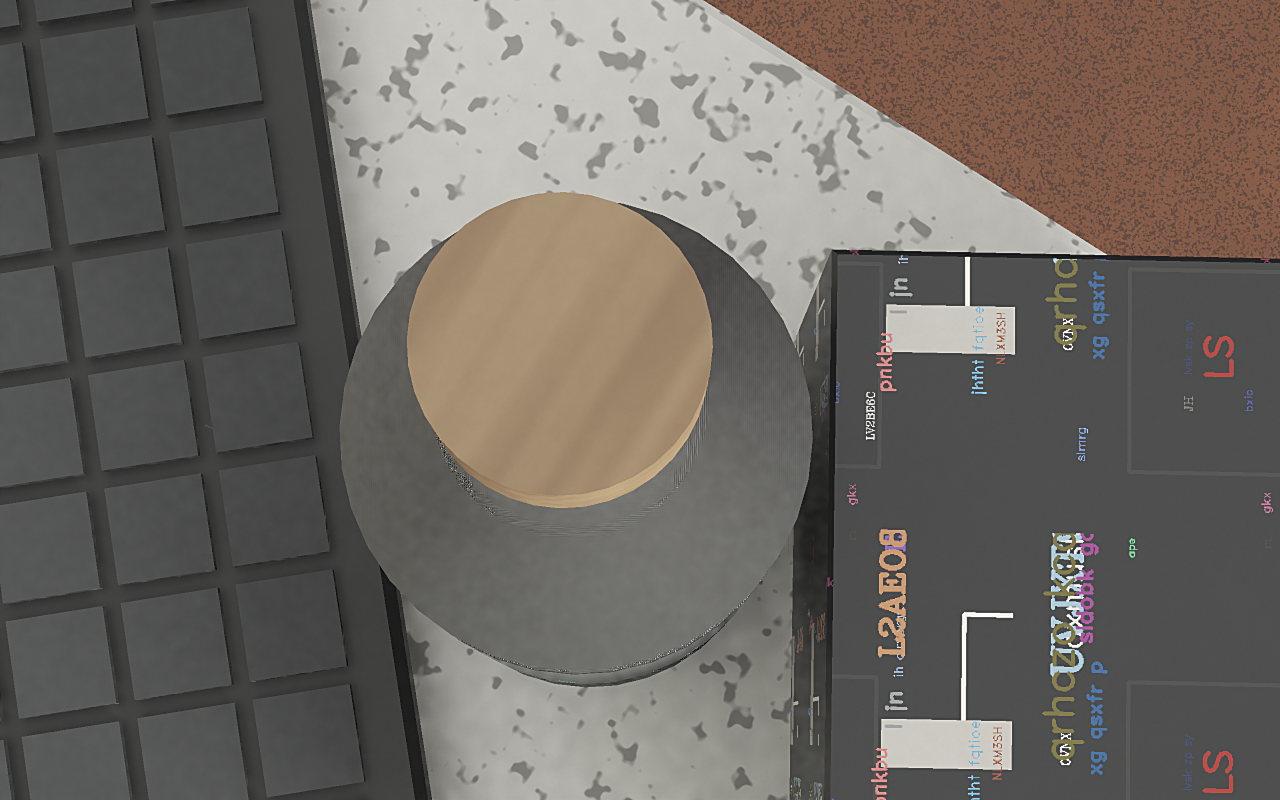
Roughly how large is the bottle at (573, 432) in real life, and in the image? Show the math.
Real size ≈ 5.9 cm
Endpoints: (386, 295), (765, 573)
Size in pixels = √((765 − 386)² + (573 − 295)²) = 470 px
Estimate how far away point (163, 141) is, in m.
0.54
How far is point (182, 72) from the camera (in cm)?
53.5
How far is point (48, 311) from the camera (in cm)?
53.1
